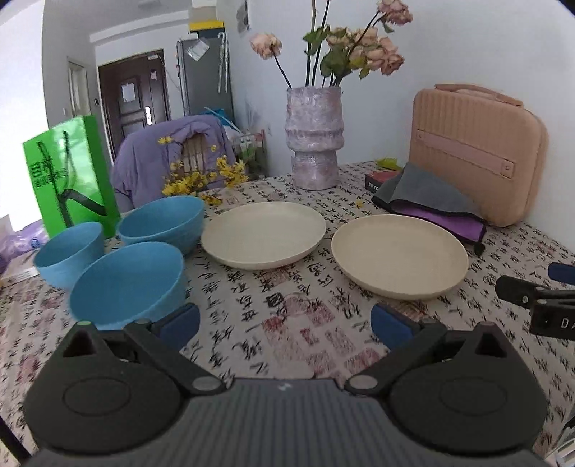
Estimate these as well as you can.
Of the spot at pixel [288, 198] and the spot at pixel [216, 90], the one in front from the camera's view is the spot at pixel [288, 198].
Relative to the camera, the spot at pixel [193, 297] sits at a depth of 33 centimetres.
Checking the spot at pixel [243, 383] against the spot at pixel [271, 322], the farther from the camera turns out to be the spot at pixel [271, 322].
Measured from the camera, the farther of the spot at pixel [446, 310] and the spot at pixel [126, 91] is the spot at pixel [126, 91].
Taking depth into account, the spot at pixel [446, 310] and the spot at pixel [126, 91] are 504 centimetres apart.
